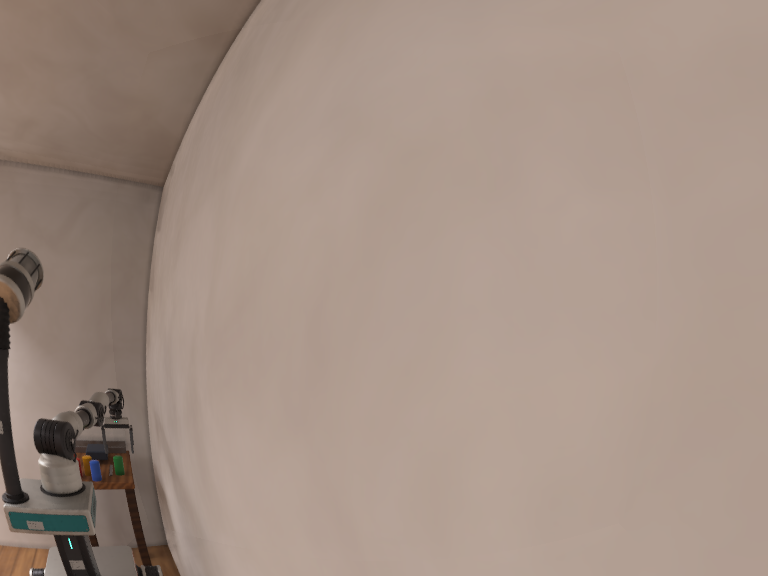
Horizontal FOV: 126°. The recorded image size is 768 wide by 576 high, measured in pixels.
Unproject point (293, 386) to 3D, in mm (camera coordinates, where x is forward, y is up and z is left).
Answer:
(339, -101, 93)

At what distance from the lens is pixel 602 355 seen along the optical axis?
13.8 cm

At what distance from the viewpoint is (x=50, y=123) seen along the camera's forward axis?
1.138 meters

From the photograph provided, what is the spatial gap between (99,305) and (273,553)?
2.182 meters

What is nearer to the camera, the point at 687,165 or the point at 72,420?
the point at 687,165

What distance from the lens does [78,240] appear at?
1.654m

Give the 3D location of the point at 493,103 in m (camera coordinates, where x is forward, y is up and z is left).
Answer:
(0.194, 0.118, -0.070)

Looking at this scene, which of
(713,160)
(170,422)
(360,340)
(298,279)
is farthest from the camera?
(170,422)

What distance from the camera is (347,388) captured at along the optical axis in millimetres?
273

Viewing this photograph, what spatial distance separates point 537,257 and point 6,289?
1077 millimetres

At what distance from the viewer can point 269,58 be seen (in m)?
0.580

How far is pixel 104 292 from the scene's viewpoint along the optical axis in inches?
69.21

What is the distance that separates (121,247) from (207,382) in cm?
196.9

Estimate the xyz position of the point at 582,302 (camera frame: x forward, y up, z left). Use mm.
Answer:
(148, -7, -95)

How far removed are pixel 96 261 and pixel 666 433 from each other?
102.49 inches

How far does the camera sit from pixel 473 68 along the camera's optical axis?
0.680 feet

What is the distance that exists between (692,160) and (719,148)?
0.017 m

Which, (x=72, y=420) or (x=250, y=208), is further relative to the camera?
(x=72, y=420)

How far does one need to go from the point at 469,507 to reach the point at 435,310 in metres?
0.126

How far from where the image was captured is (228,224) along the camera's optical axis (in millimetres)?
573

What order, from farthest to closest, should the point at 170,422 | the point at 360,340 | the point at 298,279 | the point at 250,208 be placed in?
1. the point at 170,422
2. the point at 250,208
3. the point at 298,279
4. the point at 360,340

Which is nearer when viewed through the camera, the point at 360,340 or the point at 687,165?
the point at 687,165

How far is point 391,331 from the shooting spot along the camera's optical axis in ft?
0.796
